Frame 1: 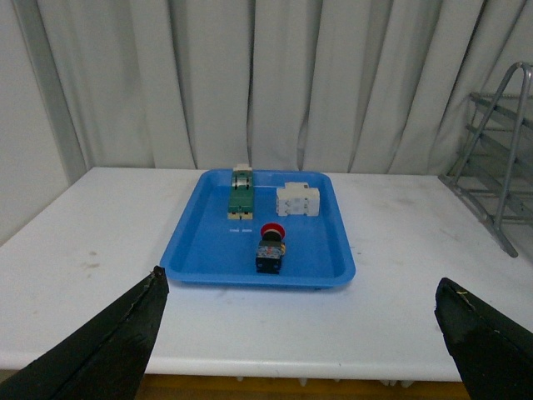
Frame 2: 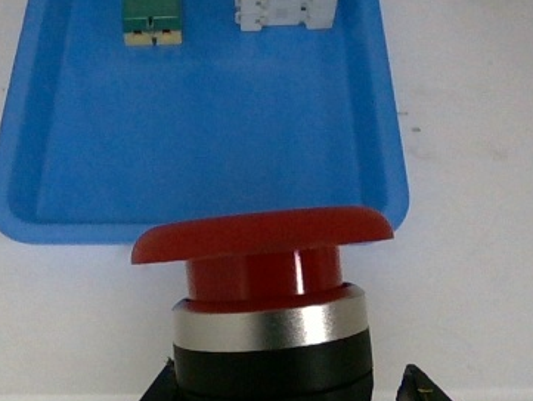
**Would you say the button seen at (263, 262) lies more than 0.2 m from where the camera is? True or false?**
False.

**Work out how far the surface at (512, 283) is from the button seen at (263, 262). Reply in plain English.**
Looks like 0.348 m.

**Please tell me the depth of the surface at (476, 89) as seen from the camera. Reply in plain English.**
I'd estimate 0.464 m.

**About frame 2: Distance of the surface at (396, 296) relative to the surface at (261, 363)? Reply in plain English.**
Roughly 0.314 m.

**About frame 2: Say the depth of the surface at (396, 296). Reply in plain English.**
Roughly 0.375 m.

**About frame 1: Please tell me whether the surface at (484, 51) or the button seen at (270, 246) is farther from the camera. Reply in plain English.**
Probably the surface at (484, 51).

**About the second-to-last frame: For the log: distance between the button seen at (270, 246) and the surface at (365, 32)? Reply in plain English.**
About 0.420 m.

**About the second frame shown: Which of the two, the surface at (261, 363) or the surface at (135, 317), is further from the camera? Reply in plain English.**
The farther one is the surface at (135, 317).

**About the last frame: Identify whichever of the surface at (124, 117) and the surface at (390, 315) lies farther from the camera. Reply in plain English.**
Probably the surface at (124, 117).

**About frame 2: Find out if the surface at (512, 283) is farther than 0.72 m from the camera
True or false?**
False.

